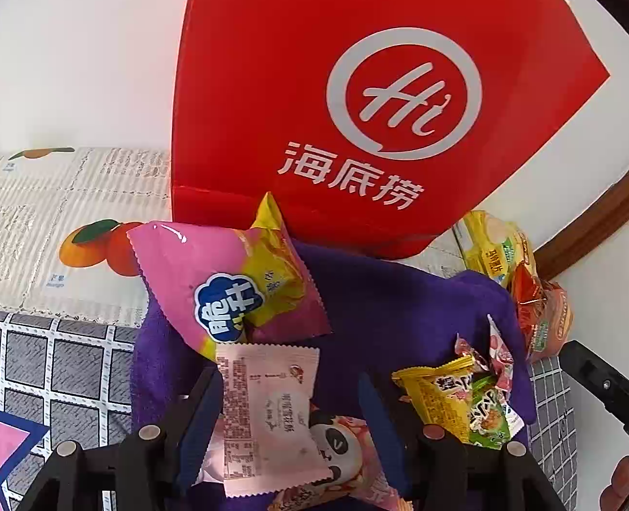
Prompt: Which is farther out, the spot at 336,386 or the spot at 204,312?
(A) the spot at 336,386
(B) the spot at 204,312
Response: A

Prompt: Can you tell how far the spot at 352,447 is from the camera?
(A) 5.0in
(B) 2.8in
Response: A

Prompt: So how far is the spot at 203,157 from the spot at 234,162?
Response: 0.8in

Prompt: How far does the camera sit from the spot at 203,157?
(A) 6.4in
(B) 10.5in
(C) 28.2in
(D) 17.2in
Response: A

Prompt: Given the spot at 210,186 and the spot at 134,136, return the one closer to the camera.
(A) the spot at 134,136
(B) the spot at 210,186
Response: B

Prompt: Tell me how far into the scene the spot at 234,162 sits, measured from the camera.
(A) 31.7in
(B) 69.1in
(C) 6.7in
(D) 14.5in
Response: C

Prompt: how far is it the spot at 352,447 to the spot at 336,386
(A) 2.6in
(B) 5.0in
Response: A

